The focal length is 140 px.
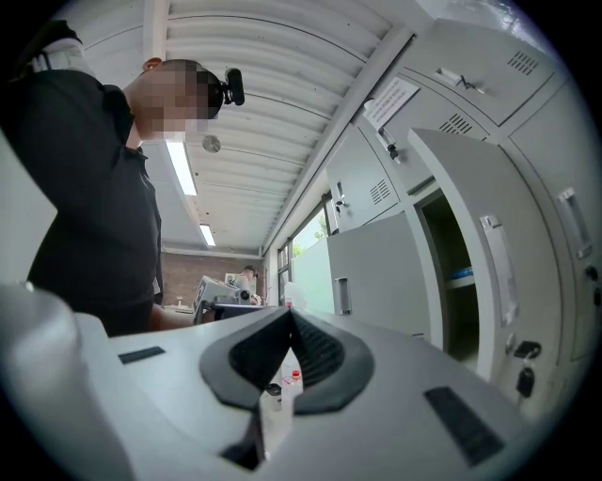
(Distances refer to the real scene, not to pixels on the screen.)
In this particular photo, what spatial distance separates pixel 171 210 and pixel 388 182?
385.4cm

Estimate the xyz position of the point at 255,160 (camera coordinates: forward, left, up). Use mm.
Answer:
(1839, 556, 1133)

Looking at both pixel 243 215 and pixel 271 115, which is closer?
pixel 271 115

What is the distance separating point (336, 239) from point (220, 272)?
4967 mm

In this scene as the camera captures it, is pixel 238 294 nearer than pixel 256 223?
Yes

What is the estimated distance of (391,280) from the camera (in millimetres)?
317

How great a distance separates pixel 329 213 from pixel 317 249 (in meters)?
0.679

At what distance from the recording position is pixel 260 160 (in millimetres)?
1844

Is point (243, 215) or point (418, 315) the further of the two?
point (243, 215)

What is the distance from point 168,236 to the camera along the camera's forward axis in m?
3.662

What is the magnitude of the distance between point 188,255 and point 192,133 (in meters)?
4.286

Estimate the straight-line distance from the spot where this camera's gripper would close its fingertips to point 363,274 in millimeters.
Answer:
335

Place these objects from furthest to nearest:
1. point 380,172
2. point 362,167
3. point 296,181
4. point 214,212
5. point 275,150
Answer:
1. point 214,212
2. point 296,181
3. point 275,150
4. point 362,167
5. point 380,172

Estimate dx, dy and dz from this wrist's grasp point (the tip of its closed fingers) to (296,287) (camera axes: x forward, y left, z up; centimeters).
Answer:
(148.7, -3.3, -50.7)

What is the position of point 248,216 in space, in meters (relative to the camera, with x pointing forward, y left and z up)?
(3.184, 1.055, 0.533)

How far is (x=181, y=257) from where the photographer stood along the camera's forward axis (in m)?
4.159

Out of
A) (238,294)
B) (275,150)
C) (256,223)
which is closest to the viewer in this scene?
(238,294)

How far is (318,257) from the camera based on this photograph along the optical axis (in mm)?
2342

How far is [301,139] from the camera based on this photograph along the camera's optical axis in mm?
1595

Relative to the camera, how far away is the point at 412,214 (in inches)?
12.20

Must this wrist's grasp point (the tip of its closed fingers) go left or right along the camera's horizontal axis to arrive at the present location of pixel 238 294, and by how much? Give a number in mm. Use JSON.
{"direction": "left", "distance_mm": 87}

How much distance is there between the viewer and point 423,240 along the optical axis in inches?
10.95

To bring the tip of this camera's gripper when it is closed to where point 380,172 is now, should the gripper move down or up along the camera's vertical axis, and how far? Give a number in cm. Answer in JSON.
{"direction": "up", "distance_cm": 27.9}

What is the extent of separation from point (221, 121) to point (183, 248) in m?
4.415

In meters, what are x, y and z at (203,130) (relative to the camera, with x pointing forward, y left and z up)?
(1.284, 1.089, 1.317)

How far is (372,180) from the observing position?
44.7 cm

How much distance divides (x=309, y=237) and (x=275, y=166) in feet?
4.727
